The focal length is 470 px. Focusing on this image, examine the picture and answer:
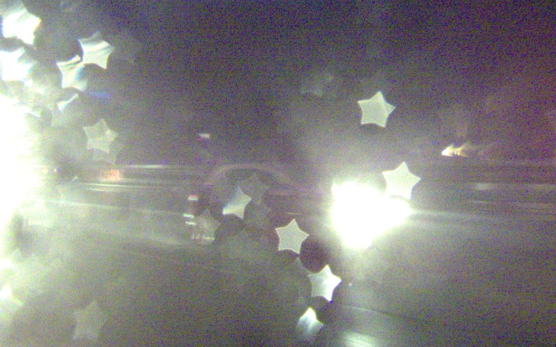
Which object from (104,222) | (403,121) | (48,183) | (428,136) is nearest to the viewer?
(104,222)

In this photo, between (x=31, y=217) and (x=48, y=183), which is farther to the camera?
(x=48, y=183)

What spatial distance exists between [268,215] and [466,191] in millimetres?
4249

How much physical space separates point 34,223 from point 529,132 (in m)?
28.3

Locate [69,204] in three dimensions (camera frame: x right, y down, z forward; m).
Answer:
(-7.71, 1.12, 16.85)

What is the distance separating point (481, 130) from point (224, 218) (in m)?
29.4

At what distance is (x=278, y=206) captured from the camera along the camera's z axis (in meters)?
7.78

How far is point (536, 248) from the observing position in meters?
8.37

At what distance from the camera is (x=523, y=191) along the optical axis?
8.97 metres

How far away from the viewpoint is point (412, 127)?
39184 millimetres

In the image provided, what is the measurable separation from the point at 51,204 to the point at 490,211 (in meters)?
15.2

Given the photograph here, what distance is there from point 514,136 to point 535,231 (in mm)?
24119

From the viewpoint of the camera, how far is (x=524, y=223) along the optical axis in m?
9.06

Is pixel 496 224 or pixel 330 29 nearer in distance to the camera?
pixel 330 29

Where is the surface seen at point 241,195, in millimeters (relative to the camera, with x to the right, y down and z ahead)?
(-615, 342, 7701)

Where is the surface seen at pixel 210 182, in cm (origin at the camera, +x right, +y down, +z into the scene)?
(-118, 15, 802)

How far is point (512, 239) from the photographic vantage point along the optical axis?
8825mm

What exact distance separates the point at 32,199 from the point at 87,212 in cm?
644

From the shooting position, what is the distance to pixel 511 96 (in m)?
41.6

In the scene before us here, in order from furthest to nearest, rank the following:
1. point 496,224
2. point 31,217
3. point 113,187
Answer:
point 113,187 > point 31,217 > point 496,224

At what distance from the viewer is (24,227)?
1061 centimetres

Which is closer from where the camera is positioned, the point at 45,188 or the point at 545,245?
the point at 545,245

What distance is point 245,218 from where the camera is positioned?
745 cm
